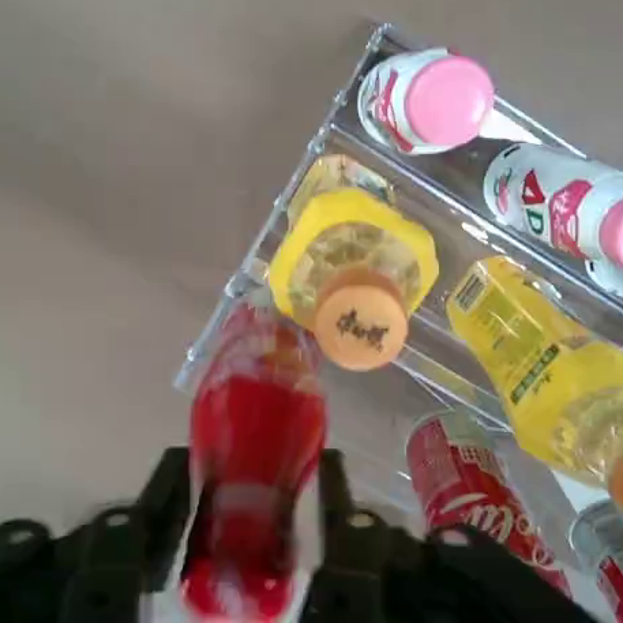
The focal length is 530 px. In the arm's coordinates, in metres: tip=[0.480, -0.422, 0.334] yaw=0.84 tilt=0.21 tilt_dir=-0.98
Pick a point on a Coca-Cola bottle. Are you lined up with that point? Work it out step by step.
Coca-Cola bottle: pixel (255, 439)
Where the gripper would land: (255, 474)
Offset right in the image ≈ 0.001 m
Offset up in the image ≈ 0.017 m
Image right, in the arm's axes = (cos(yaw), sin(yaw)) = (cos(0.84), sin(0.84)) = (0.667, 0.745)
Image up, in the arm's axes = (-sin(yaw), cos(yaw)) = (-0.745, 0.667)
Move = offset right × image right + offset up × image up = 0.001 × (0.667, 0.745) + 0.017 × (-0.745, 0.667) = (-0.012, 0.012) m
New position = tip + move = (0.480, -0.422) + (-0.012, 0.012) = (0.468, -0.410) m
Length of the move = √((-0.012)² + 0.012²) = 0.017 m
Lined up (within 0.02 m)? 0.017 < 0.02, so yes
